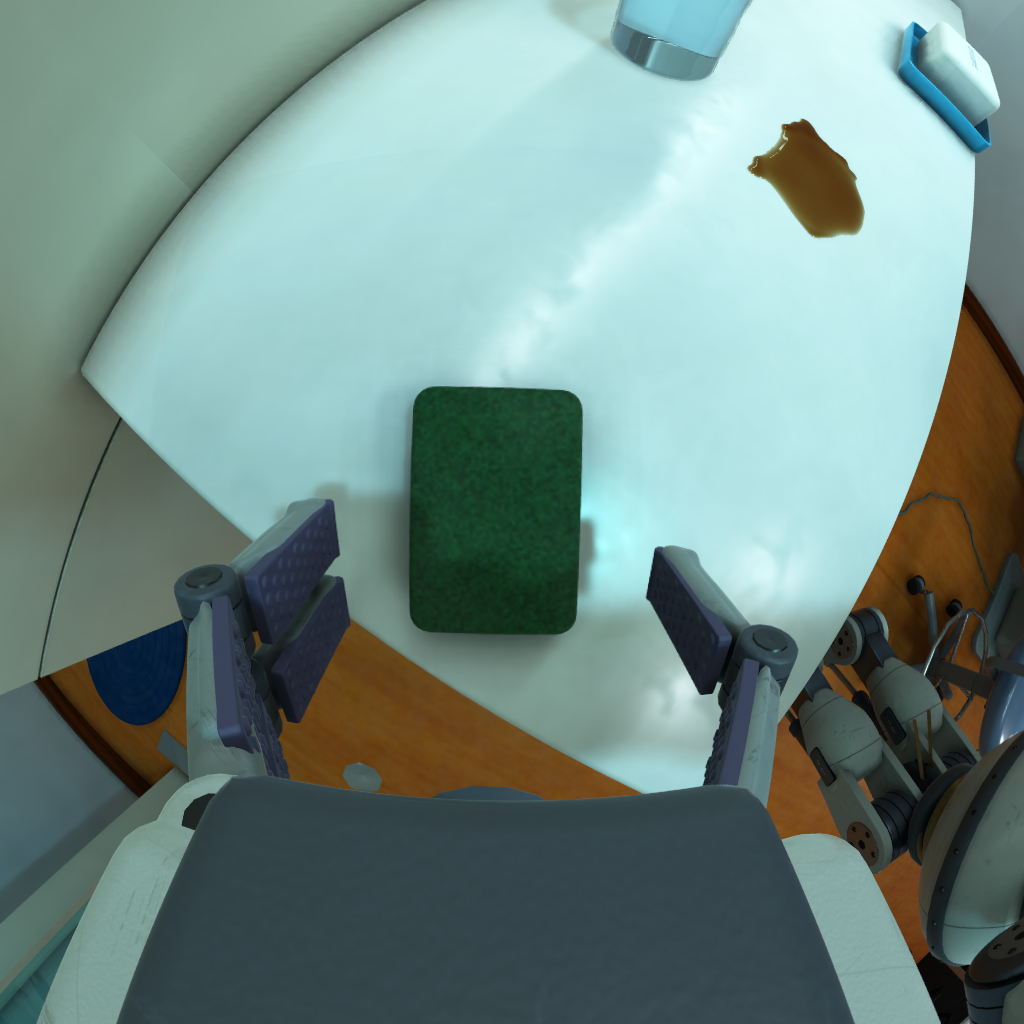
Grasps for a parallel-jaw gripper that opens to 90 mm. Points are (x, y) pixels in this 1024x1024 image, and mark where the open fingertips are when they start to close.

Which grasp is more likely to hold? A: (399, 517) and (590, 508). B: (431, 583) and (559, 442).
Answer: A

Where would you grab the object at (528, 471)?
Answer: [[394, 509], [594, 511]]

